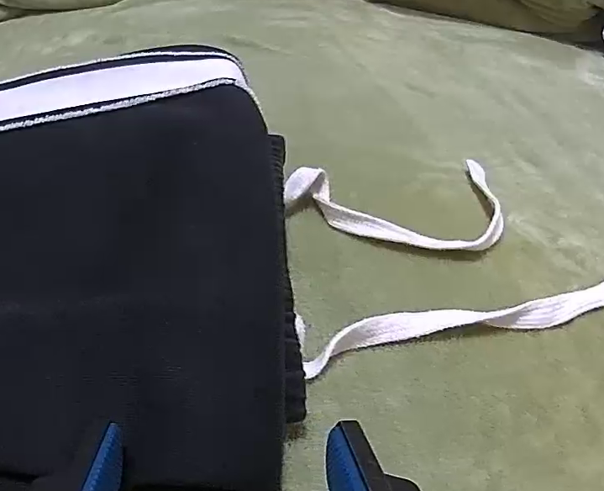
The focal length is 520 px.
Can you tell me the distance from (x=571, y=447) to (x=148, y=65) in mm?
275

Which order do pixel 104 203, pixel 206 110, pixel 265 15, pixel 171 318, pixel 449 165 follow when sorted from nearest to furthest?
pixel 171 318, pixel 104 203, pixel 206 110, pixel 449 165, pixel 265 15

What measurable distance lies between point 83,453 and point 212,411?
0.043 m

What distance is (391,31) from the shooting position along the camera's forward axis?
1.827 ft

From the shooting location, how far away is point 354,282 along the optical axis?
0.232 metres

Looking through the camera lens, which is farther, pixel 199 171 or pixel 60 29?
pixel 60 29

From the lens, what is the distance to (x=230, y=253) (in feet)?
0.560

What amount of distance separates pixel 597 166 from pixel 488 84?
148mm

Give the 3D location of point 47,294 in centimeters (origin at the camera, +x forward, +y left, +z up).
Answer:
(15.8, 8.5, -1.5)

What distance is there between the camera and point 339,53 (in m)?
0.485

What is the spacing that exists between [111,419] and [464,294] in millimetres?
165

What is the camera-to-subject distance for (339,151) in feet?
1.079

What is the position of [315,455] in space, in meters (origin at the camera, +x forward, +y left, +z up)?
(0.166, -0.006, -0.071)

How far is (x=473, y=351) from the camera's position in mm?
203

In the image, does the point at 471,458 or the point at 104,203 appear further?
the point at 104,203

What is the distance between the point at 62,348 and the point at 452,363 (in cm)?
14.5

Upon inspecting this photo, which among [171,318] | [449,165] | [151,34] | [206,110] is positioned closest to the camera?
[171,318]

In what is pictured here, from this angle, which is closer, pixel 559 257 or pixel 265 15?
pixel 559 257

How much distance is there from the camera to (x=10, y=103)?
0.854ft

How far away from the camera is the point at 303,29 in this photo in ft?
1.795

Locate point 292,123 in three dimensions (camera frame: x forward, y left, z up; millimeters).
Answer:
(360, 5, 86)

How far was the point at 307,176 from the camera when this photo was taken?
0.913 feet

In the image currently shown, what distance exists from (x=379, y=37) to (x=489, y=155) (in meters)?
0.264
